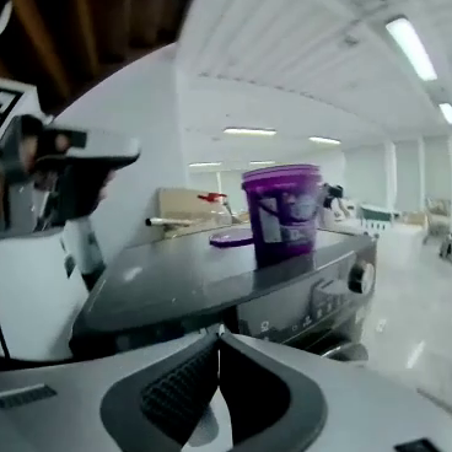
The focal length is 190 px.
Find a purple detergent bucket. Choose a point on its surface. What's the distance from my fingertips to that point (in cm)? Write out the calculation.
Where the fingertips would meet: pixel (210, 332), depth ≈ 10.7 cm
Purple detergent bucket: pixel (283, 211), depth ≈ 31.8 cm
Ahead = object depth − fingertip depth = 31.8 − 10.7 = 21.1 cm
Right of the fingertips ≈ 11.5 cm
Down from the fingertips ≈ -11.2 cm
Distance = √(ahead² + right² + down²) = √(21.1² + 11.5² + (-11.2)²) = 26.5 cm
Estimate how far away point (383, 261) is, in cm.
248.9
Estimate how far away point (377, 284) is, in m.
2.134
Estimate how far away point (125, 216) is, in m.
1.435
